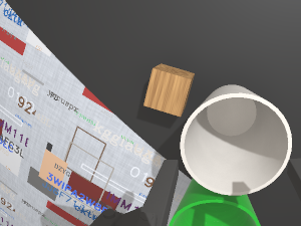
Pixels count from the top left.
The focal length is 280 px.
Give me the range from the camera to the block at (169,89). [m] Return JSON. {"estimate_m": 0.250}
Let me check the distance from the block at (169,89) to the cup at (236,142). [m] Return JSON. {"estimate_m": 0.088}
Distance from the surface at (33,201) to the surface at (209,224) (m)? Return JSON. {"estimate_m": 0.269}
